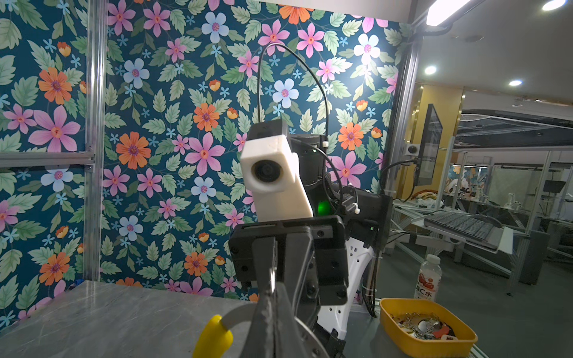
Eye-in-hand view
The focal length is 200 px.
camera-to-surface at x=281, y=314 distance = 2.9 inches
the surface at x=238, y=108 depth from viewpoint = 27.1 inches
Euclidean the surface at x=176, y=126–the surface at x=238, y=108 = 8.8 inches
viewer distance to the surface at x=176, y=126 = 27.3 inches
